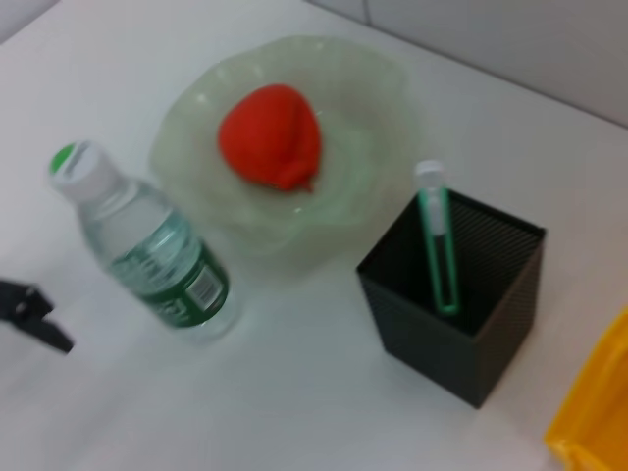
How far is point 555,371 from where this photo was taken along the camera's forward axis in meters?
0.36

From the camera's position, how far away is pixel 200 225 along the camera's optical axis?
0.49m

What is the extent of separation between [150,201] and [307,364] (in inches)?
6.00

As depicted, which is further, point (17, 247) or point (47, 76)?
point (47, 76)

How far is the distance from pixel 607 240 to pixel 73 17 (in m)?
0.64

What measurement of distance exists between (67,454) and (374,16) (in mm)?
451

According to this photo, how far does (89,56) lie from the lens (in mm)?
665

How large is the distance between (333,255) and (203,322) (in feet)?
0.35

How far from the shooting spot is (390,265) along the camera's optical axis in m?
0.34

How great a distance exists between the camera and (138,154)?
55.9cm

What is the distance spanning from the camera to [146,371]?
1.414ft

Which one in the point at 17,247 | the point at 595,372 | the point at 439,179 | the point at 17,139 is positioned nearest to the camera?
the point at 595,372

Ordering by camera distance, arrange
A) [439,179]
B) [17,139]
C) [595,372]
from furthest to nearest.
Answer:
[17,139] > [439,179] > [595,372]

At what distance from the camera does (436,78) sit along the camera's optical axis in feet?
1.72

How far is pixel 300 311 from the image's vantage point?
1.404 feet

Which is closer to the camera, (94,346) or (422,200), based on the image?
(422,200)

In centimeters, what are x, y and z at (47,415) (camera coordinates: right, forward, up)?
(-19.6, 43.0, -12.8)

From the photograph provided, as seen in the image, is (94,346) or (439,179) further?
(94,346)

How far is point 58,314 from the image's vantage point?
477mm

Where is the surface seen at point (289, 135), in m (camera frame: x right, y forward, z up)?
(-0.024, 0.464, 0.079)

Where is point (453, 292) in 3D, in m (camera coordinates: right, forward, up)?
(0.084, 0.374, -0.035)

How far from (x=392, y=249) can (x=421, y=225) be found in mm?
30

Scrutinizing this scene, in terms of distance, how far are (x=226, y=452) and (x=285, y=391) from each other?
0.05 metres
